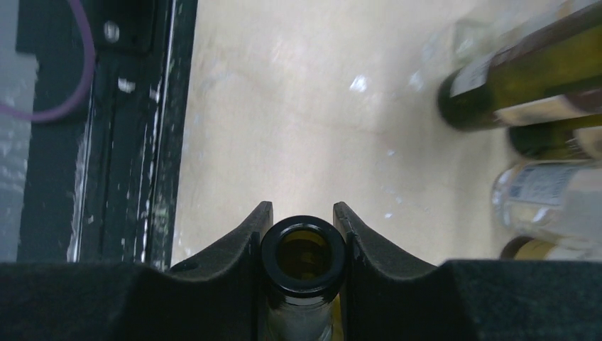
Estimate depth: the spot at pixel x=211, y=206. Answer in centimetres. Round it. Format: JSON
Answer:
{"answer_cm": 32}
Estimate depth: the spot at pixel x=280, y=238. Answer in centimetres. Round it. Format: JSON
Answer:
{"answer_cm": 10}
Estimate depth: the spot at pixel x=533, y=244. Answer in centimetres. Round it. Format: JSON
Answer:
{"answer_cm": 35}
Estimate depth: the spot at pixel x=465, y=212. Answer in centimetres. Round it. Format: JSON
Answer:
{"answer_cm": 37}
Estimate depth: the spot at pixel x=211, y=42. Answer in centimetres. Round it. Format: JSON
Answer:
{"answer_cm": 32}
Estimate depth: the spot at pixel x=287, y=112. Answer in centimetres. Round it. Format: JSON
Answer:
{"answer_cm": 33}
